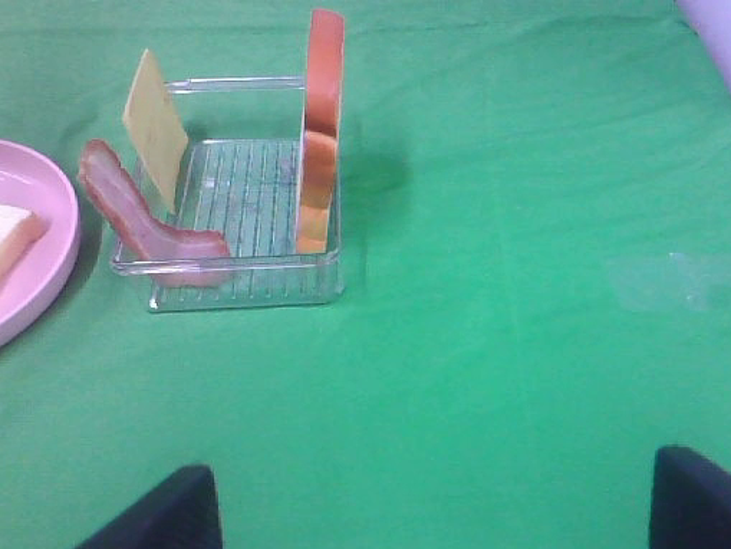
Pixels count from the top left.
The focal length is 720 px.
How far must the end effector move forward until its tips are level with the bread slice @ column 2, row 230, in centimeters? Estimated 35.8 cm.
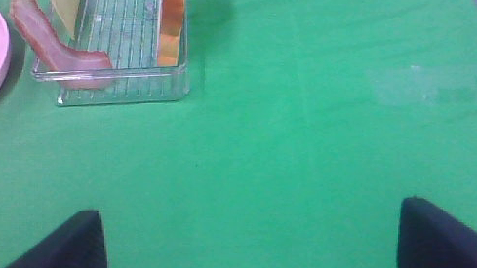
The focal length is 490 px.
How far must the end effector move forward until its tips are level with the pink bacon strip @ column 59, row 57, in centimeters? Estimated 33.6 cm.
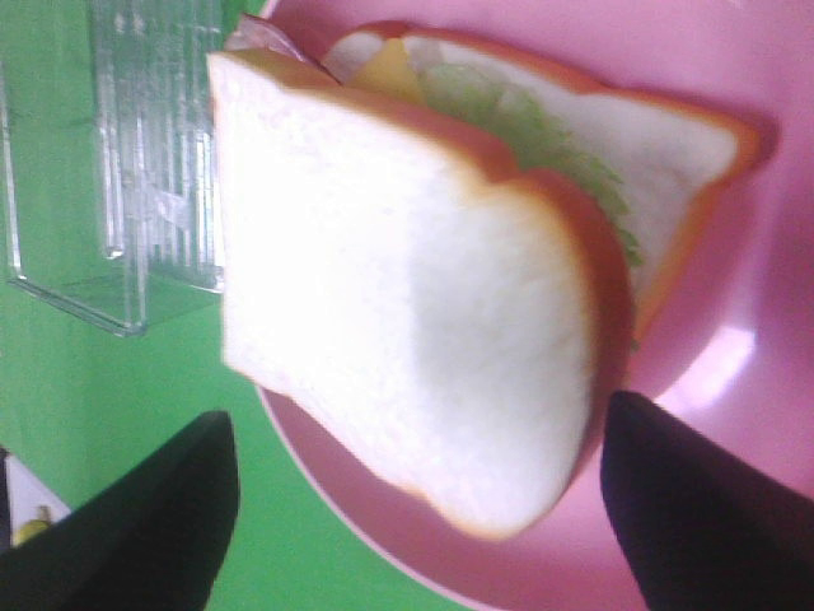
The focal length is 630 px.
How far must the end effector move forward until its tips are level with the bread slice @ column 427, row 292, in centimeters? Estimated 3.5 cm.
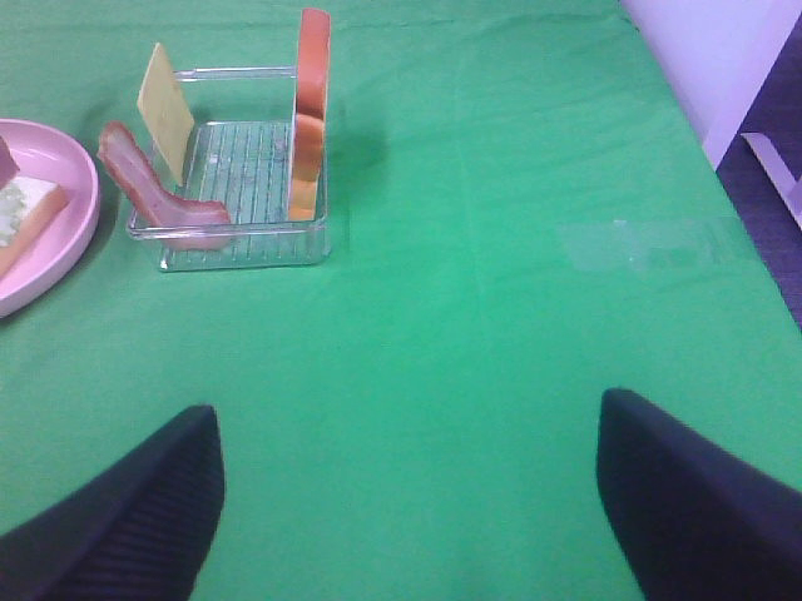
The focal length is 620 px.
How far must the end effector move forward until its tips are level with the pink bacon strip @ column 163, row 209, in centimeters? Estimated 33.6 cm.
